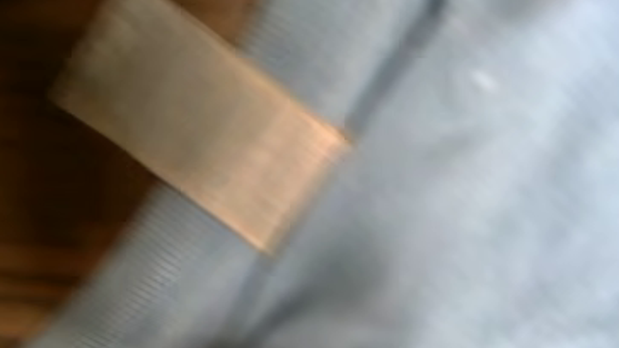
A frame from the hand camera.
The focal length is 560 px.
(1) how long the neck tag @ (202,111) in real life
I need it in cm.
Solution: Roughly 5.1 cm at its longest.
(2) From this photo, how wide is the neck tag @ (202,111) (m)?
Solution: My estimate is 0.028 m.
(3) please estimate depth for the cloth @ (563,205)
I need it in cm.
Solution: Maybe 12.4 cm.
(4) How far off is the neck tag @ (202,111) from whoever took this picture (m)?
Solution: It's roughly 0.105 m from the lens.
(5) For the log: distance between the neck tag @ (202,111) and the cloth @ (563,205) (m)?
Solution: ~0.082 m
